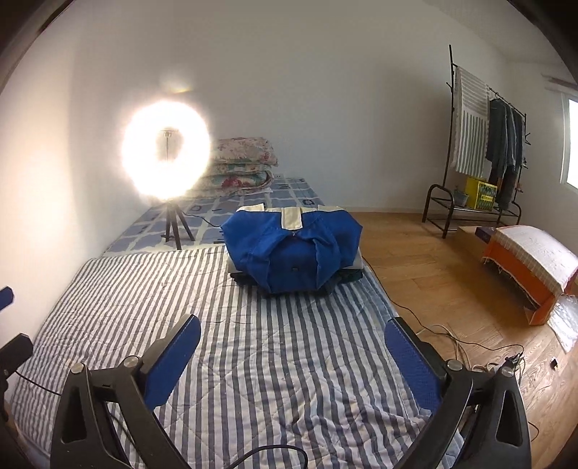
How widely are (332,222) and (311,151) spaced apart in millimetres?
1358

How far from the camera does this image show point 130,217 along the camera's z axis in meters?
0.904

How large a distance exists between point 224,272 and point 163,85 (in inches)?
63.38

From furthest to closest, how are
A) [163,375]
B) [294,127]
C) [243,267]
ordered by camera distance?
[294,127], [243,267], [163,375]

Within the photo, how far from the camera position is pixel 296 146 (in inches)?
65.67

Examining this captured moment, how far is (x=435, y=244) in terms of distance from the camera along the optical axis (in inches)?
53.94

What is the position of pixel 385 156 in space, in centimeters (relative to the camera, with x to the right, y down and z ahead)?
(87.1, -86.9, 177.2)

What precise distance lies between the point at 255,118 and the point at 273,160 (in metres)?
0.688

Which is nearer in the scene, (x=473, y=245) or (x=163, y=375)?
(x=163, y=375)

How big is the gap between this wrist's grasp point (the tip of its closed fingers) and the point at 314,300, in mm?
361

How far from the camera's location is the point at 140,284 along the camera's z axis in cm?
51.2

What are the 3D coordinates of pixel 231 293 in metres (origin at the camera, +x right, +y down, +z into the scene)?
(-0.137, 0.100, 0.499)

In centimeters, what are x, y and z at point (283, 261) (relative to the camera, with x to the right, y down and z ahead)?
(-1.4, 2.2, 46.6)

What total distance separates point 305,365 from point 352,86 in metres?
1.994

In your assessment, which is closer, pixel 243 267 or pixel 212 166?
pixel 243 267

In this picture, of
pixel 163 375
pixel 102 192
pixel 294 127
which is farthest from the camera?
pixel 294 127

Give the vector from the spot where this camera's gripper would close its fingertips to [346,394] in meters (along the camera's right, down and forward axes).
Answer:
(0.085, 0.187, 0.156)

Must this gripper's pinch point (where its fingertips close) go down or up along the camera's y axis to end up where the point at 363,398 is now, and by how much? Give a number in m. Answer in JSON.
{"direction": "down", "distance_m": 0.190}

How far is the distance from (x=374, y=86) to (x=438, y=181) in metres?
1.183

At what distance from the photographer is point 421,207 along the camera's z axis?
2.043 meters

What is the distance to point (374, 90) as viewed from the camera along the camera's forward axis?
146.5 centimetres

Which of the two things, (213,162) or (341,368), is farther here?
(213,162)

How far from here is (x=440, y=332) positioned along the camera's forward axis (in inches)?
28.16

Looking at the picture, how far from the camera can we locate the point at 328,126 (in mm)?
1613

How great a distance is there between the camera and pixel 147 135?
550mm

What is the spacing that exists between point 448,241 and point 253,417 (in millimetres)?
1765

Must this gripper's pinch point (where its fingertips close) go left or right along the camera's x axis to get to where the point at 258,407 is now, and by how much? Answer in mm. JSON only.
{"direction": "left", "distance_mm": 50}
